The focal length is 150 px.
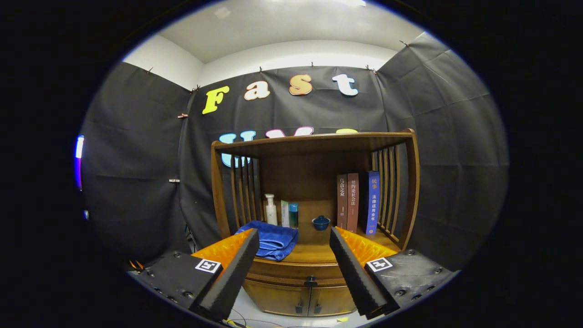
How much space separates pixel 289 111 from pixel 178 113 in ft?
3.67

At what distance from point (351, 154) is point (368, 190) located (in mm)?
244

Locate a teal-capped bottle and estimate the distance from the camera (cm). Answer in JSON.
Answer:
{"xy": [293, 215], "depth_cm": 58.4}

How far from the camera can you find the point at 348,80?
1097 millimetres

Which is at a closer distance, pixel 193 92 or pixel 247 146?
pixel 247 146

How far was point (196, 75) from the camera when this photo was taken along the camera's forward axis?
49.06 inches

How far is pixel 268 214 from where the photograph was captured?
59.0cm

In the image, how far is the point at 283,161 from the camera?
717 millimetres

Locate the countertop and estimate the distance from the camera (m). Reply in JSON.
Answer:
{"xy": [314, 253], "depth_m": 0.393}

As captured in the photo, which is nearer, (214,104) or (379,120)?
(379,120)

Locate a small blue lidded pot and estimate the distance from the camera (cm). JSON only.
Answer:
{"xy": [321, 222], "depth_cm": 55.1}

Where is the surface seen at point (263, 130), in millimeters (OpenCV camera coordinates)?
(-253, -365, 1143)

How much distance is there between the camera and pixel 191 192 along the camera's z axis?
1.07m

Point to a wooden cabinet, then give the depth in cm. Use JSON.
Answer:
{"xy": [314, 191], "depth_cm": 68.4}

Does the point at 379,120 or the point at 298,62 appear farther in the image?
the point at 298,62

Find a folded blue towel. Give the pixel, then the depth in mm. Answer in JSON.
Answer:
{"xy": [272, 240], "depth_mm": 392}

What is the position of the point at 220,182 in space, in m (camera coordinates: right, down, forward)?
(-0.217, 0.041, 0.397)

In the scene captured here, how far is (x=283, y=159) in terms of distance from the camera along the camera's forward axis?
0.72 meters

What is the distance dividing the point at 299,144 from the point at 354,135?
0.504 feet

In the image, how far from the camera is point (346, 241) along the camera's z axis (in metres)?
0.11

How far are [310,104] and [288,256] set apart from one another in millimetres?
1189

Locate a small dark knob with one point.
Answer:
(310, 281)

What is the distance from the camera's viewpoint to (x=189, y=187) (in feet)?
3.48
